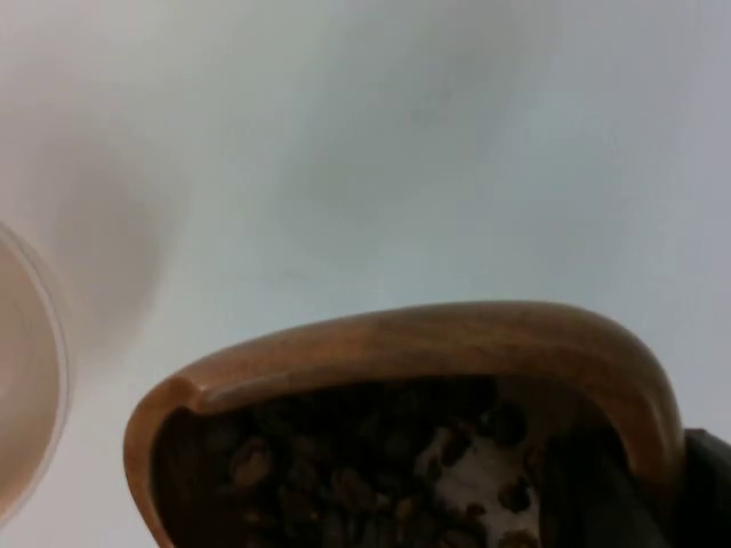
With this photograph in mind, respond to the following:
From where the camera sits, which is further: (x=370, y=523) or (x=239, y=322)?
(x=239, y=322)

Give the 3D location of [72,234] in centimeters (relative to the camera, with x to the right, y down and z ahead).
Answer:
(-15.2, -3.1, 36.5)

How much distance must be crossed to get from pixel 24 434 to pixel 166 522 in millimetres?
273

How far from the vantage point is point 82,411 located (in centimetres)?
36.8

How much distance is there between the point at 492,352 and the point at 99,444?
313 mm

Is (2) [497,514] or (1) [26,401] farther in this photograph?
(1) [26,401]

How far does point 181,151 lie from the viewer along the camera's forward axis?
14.36 inches

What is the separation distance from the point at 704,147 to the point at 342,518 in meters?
0.32

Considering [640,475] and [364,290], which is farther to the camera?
[364,290]

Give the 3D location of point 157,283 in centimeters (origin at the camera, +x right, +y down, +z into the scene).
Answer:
(-10.8, -0.5, 36.6)

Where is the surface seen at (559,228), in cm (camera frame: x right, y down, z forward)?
(10.1, -3.4, 36.3)

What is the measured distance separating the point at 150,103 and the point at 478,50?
0.17 meters

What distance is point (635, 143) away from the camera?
0.36 metres

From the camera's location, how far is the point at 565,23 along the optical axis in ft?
1.19

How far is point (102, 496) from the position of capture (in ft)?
1.21

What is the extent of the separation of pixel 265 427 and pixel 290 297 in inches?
9.34

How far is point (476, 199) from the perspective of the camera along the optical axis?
363 mm

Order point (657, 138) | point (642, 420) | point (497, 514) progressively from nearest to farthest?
point (642, 420)
point (497, 514)
point (657, 138)

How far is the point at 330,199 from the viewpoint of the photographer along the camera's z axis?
14.34 inches

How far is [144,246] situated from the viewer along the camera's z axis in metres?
0.37

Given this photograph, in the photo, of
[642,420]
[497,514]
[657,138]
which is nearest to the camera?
[642,420]

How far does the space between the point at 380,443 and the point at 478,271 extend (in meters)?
0.25

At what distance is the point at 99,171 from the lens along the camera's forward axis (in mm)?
365
